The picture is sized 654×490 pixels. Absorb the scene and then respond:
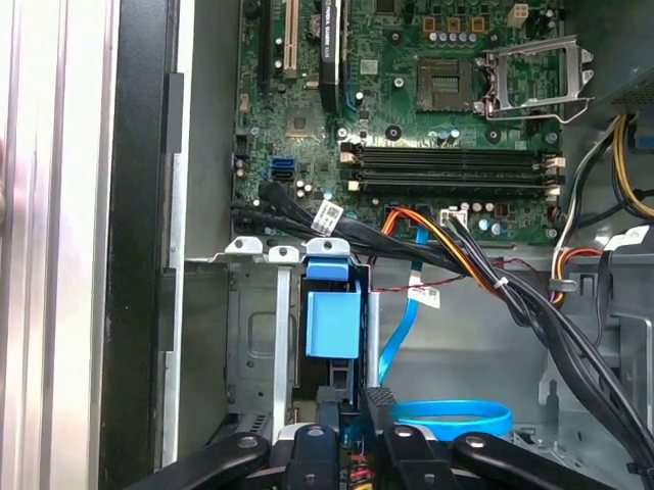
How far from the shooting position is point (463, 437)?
4.31 inches

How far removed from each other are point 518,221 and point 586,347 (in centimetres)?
11.3

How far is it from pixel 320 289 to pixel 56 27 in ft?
1.15

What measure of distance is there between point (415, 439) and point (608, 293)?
0.612 ft

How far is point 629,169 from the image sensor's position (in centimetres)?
30.9

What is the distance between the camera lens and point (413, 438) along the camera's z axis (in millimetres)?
109

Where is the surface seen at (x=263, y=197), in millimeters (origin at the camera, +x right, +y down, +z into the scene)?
(-41, -35, 273)

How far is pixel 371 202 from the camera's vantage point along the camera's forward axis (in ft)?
0.99

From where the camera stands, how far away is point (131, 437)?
14.7 cm

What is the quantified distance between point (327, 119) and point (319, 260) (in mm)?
177

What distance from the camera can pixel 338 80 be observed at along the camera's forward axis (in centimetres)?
24.5

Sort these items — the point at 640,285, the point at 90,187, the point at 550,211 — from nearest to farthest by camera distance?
the point at 640,285 < the point at 550,211 < the point at 90,187

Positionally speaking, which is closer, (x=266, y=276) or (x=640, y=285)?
(x=640, y=285)

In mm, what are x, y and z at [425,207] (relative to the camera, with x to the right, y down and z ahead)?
(69, -28, 275)

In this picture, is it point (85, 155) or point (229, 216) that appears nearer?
point (229, 216)

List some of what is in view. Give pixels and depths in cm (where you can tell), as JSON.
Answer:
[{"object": "blue latch", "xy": [332, 311], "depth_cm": 16.3}, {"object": "blue cable", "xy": [450, 419]}]

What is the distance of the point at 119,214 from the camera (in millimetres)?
150

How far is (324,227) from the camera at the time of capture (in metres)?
0.24
